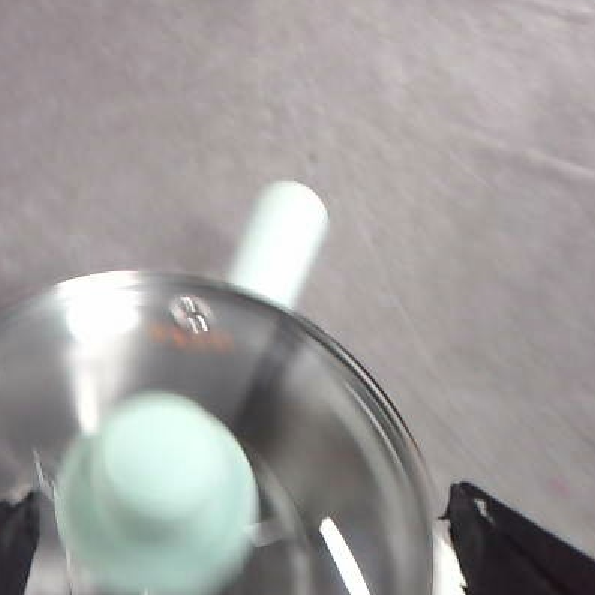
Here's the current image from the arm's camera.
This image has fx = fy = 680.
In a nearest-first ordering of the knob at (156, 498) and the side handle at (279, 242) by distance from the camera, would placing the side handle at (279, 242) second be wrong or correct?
Correct
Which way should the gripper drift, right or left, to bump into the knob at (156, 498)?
Left
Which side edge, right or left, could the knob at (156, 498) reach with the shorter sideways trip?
Left
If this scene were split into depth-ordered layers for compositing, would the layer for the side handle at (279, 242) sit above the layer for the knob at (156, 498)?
No
